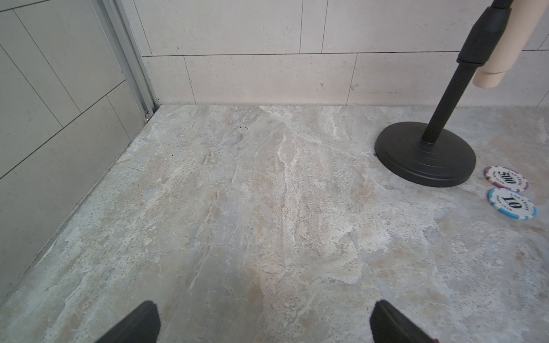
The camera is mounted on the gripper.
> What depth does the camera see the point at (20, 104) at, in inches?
9.6 in.
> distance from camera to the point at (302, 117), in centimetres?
Around 40.0 cm.
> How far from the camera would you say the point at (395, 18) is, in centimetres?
I'd say 36.1 cm.
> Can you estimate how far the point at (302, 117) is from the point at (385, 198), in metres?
They're about 0.196 m apart.
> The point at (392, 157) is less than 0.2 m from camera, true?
no
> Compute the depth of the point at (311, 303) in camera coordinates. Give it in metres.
It's 0.188 m away.
